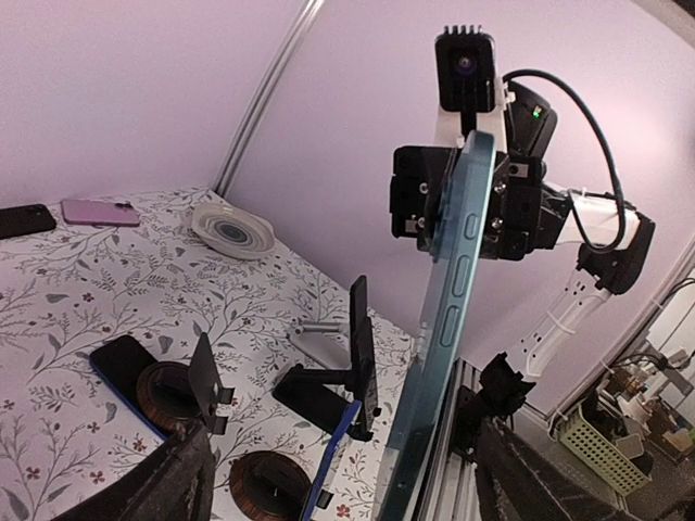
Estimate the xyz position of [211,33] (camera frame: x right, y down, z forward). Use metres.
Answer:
(-0.256, -0.429, 0.595)

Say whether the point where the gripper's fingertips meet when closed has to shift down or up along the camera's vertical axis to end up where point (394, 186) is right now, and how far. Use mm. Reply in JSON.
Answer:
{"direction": "up", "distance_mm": 98}

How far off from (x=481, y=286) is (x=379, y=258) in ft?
0.770

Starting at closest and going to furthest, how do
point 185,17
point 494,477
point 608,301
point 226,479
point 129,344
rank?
point 494,477
point 226,479
point 129,344
point 185,17
point 608,301

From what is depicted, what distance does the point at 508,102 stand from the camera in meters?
0.253

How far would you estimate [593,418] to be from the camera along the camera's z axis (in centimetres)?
70.2

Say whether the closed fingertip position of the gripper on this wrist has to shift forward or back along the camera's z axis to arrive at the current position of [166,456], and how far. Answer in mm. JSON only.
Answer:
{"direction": "back", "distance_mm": 23}

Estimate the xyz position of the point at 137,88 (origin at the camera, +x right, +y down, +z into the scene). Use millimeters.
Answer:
(-364, -294, 537)

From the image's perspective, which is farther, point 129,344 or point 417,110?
point 417,110

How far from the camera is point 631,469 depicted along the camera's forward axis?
583 mm

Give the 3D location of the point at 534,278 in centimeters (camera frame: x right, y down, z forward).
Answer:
(40.7, 4.9, 72.1)

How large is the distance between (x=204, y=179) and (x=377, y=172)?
0.426 m

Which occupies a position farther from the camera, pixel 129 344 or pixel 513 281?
pixel 513 281

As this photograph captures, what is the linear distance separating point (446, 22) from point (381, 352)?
701mm

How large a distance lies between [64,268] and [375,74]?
703mm

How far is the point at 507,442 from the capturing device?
7.7cm

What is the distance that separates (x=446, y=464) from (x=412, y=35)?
82.6cm

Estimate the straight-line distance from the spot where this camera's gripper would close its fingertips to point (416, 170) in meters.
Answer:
0.178

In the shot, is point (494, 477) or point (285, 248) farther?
point (285, 248)

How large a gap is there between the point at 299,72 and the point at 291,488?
2.733 ft

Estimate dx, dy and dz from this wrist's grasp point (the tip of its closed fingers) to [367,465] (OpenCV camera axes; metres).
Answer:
(0.030, 0.219, 0.333)

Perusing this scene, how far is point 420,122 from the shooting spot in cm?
73.6

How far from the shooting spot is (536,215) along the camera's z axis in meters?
0.215

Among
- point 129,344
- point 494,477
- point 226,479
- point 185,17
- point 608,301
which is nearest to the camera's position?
point 494,477

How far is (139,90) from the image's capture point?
54.5cm

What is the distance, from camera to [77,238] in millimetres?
480

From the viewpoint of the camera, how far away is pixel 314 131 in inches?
32.42
